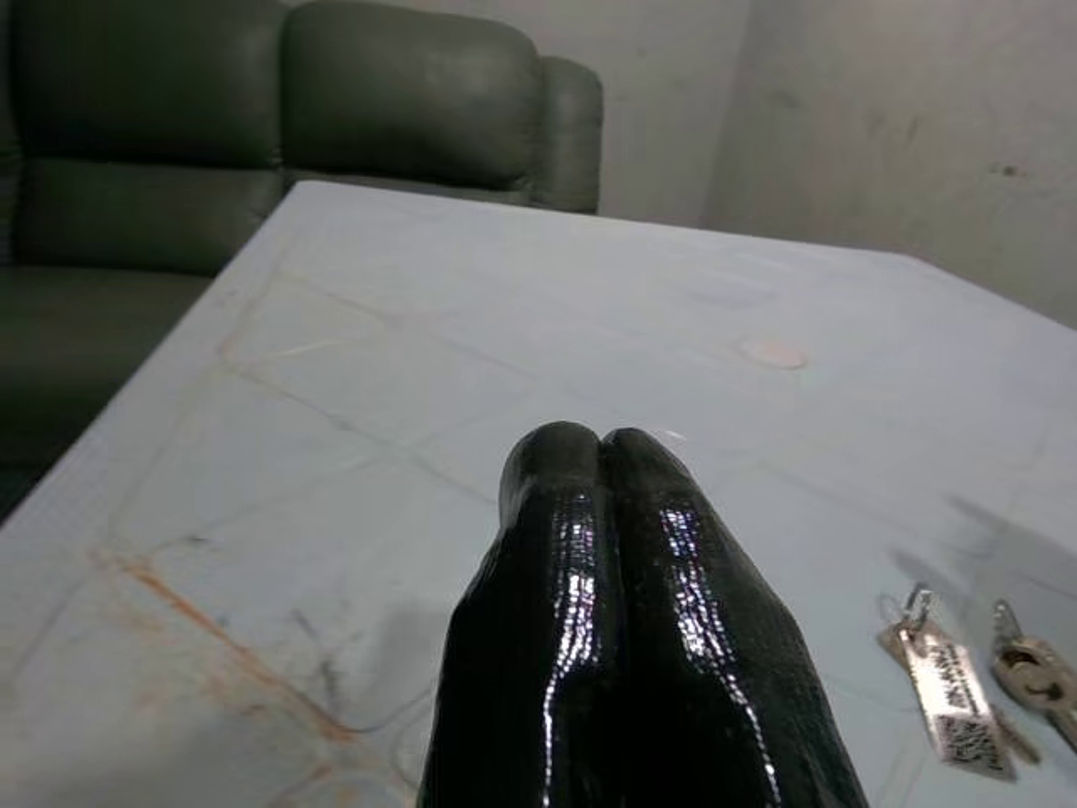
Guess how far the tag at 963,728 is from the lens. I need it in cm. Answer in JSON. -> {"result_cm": 20.7}
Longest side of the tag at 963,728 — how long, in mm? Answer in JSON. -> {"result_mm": 53}
